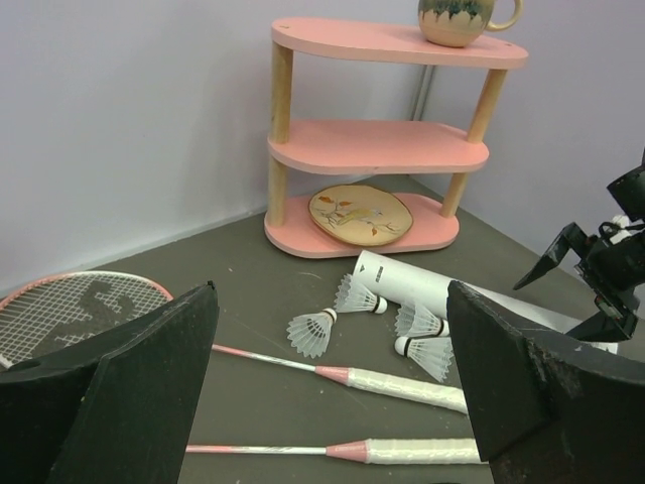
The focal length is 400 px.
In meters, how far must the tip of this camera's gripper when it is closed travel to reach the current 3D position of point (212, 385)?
0.41

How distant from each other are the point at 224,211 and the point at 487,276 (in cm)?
52.5

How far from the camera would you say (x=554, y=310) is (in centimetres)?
68.4

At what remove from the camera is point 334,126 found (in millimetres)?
710

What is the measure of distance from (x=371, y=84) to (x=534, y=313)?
576 mm

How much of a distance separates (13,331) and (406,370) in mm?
535

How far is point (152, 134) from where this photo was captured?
0.62 meters

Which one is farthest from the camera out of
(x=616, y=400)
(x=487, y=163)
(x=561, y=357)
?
(x=487, y=163)

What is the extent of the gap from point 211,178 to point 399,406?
50.7 cm

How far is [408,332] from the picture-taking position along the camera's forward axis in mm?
578

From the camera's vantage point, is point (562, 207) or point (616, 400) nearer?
point (616, 400)

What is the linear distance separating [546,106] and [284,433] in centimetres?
74.1

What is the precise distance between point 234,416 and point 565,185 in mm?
734

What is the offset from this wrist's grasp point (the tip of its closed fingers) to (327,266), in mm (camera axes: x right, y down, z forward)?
(-2, 23, 552)

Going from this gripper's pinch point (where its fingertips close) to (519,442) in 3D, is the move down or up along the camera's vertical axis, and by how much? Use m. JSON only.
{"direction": "down", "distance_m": 0.027}

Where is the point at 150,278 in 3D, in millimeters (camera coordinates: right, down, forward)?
(-285, 58, 630)

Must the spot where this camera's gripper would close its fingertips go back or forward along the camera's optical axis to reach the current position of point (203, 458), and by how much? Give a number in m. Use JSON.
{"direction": "forward", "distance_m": 0.283}

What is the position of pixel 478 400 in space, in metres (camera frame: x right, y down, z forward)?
(0.044, 0.046, 0.115)

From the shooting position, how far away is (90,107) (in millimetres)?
541

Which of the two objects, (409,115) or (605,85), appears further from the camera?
(409,115)

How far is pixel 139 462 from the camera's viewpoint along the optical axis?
91mm

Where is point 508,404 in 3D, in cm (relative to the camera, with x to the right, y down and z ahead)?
(4.4, 4.0, 9.6)

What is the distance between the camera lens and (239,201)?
803 mm

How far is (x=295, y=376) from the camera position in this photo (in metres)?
0.53

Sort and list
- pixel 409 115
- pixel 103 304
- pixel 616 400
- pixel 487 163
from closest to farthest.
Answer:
pixel 616 400 → pixel 103 304 → pixel 487 163 → pixel 409 115

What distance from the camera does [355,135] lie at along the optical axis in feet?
2.25

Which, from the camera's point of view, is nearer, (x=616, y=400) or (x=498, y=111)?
(x=616, y=400)
